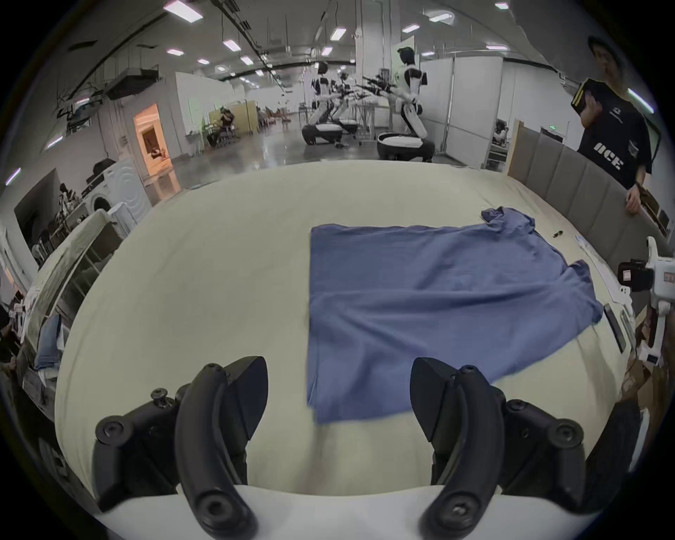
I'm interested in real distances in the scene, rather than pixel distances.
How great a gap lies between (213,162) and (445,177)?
184.65 inches

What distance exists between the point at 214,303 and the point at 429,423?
0.321 m

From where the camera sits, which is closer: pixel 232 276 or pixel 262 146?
pixel 232 276

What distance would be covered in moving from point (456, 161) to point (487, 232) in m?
3.098

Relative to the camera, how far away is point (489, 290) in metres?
0.277

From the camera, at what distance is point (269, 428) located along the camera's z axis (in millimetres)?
162

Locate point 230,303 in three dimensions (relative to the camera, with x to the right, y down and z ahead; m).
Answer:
(-0.166, 0.050, 0.280)

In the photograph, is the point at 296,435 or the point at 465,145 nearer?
the point at 296,435

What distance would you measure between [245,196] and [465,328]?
649 millimetres

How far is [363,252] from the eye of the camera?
13.74 inches

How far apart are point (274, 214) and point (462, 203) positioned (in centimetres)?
53.2

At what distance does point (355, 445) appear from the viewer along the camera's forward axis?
5.92 inches

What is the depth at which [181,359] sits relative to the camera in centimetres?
21.0

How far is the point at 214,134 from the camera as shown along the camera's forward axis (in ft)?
14.271

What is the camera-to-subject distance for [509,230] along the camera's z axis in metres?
0.380

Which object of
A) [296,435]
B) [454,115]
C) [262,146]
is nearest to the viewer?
[296,435]

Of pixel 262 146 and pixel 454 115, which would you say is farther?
pixel 262 146

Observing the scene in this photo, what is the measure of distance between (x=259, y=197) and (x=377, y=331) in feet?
1.656

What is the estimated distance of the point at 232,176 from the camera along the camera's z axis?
732 mm

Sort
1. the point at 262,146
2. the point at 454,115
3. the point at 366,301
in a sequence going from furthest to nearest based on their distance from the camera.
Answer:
the point at 262,146, the point at 454,115, the point at 366,301

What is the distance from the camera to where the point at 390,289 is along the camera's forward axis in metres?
0.288

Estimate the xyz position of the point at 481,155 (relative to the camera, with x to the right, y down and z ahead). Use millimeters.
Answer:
(1938, -1557, 1952)

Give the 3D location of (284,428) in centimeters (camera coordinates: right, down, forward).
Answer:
(-5.7, 16.6, 16.4)
